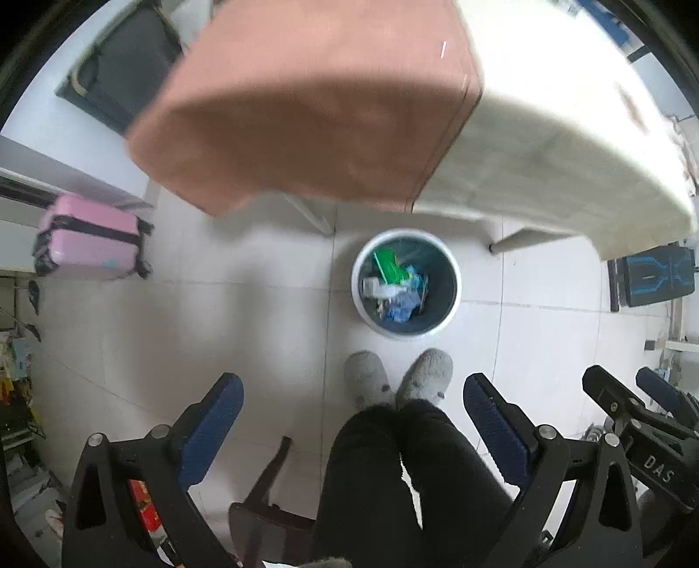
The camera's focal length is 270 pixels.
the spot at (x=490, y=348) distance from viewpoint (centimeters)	83
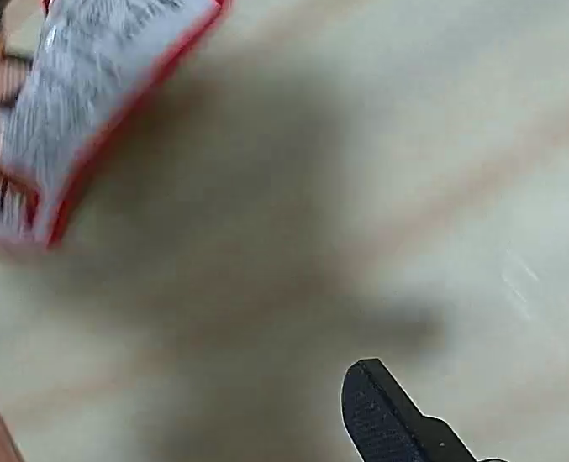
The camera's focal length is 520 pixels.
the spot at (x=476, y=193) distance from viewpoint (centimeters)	18
